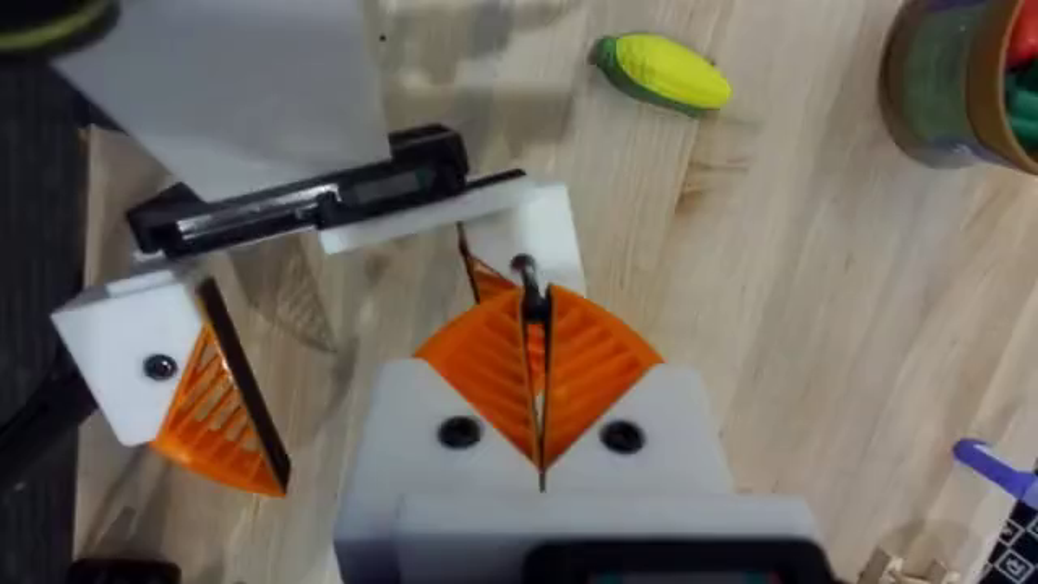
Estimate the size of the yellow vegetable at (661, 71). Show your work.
Real size ≈ 9.2 cm
Edges: (592, 45), (731, 97)
Size in pixels = √((731 - 592)² + (97 - 45)²) = 148 px
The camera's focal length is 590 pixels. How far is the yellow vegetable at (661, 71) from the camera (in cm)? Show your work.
Depth = focal length · real size / size in pixels = 590 · 9.2 / 148 = 36.7 cm
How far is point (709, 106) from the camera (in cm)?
37.0
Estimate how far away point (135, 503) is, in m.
0.40
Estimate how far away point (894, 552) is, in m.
0.54
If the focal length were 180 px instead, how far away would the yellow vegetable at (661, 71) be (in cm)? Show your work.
Depth = focal length · real size / size in pixels = 180 · 9.2 / 148 = 11.2 cm
